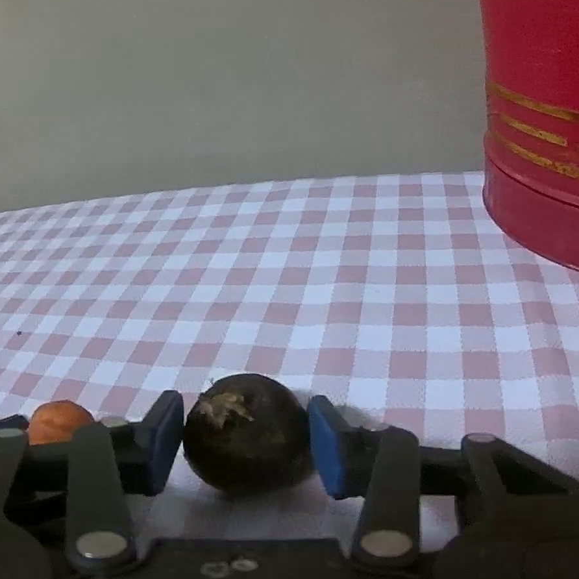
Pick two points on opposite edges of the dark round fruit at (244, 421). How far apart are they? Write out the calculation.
True size ≈ 3.5 cm
Opposite edges: (240, 374), (251, 494)
Size in the image = sqrt((251 - 240)^2 + (494 - 374)^2) = 121 px
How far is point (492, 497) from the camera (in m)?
0.064
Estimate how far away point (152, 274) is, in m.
0.278
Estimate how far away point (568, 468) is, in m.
0.125
